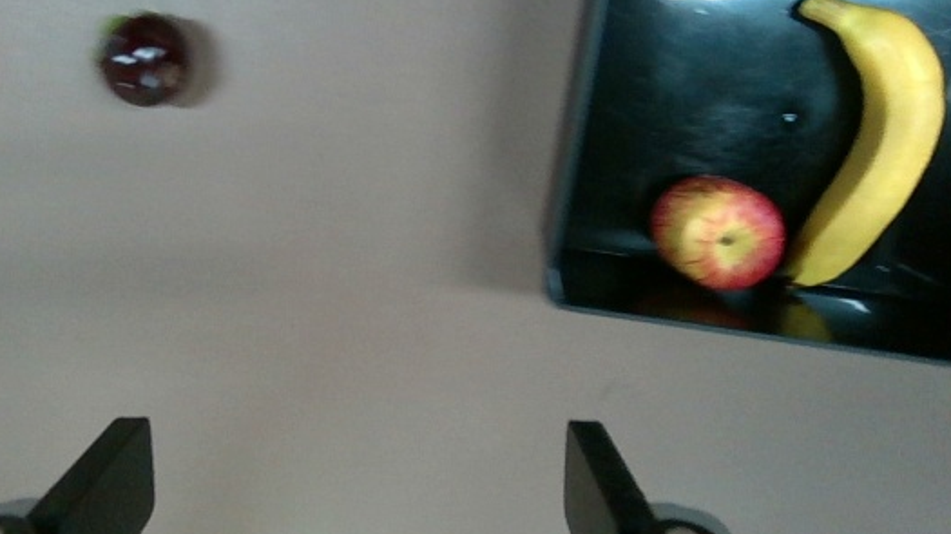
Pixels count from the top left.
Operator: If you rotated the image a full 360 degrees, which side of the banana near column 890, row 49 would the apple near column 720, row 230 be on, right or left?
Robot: left
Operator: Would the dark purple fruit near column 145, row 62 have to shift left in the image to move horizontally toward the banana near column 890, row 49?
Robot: no
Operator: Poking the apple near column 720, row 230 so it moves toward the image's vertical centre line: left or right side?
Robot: right
